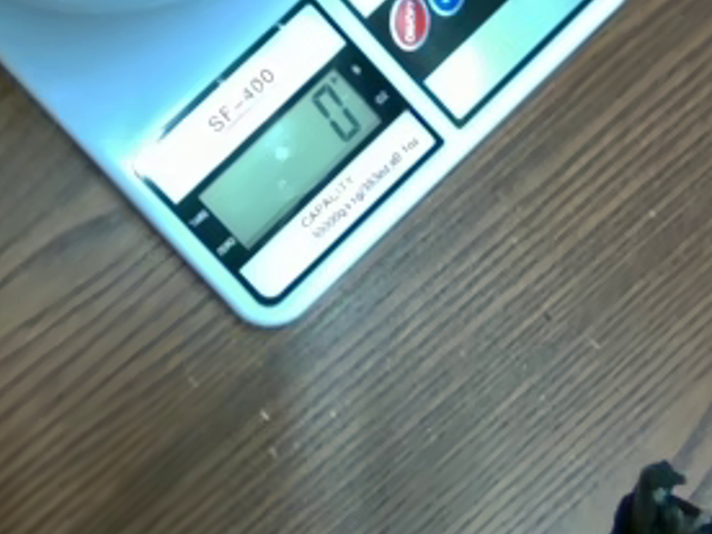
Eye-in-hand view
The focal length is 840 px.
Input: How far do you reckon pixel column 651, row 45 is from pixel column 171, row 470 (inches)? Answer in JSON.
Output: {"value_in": 7.5}
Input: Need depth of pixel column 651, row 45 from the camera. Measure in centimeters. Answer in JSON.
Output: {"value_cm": 26.4}
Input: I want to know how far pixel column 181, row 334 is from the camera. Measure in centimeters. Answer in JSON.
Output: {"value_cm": 23.7}
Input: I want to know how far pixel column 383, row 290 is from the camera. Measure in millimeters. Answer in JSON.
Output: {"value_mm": 247}
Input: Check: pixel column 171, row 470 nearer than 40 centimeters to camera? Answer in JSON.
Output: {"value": true}
